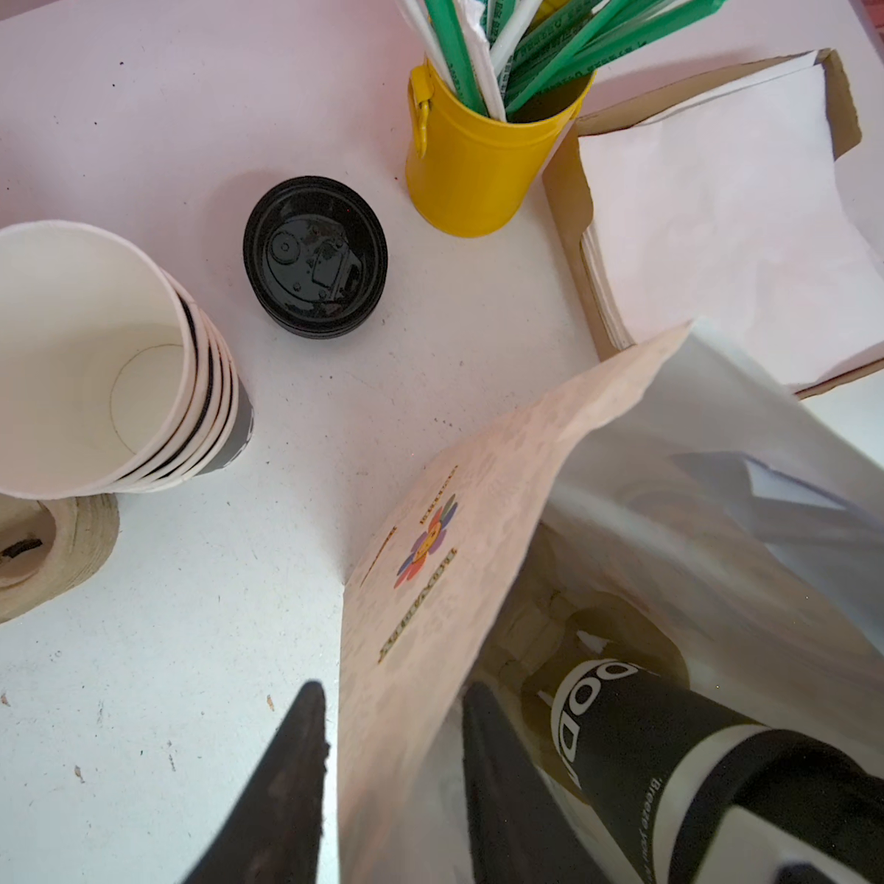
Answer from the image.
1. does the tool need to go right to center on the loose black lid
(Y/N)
N
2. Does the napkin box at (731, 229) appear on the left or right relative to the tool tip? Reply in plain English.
It's right for the napkin box.
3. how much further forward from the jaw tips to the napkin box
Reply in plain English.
Looks like 30.9 cm.
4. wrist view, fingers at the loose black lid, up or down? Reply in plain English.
Move the hand up.
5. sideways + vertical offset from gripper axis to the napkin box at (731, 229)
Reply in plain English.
It's 23.8 cm right and 5.2 cm up.
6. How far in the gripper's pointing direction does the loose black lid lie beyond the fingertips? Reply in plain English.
Looks like 28.1 cm.
